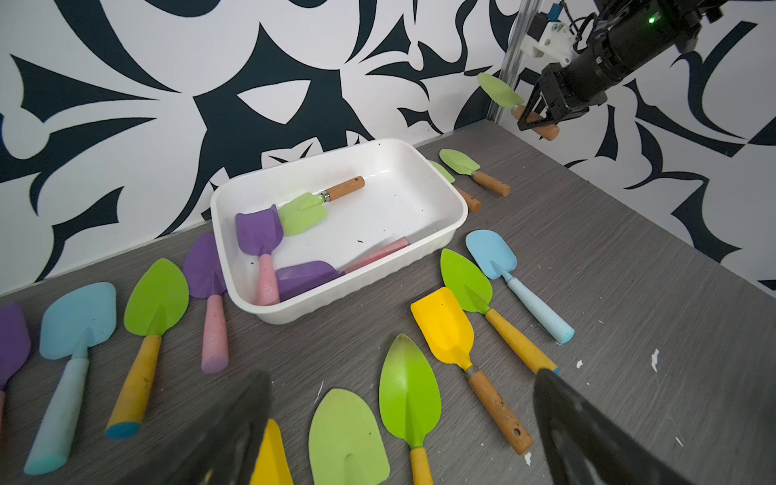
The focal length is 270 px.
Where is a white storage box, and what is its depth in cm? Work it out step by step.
Position in the image: (462, 210)
Edges: (222, 269), (435, 168)
Size in pixels = √((435 - 222)² + (269 - 168)²) = 236 px
Physical size ≈ 35.6 cm
Depth = focal length × physical size / size in pixels = 270 × 35.6 / 236 = 40.7 cm
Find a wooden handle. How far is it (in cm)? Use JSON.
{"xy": [346, 188], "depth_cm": 51.3}
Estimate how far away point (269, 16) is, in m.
0.387
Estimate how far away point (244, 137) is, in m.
0.463
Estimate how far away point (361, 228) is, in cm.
47.5
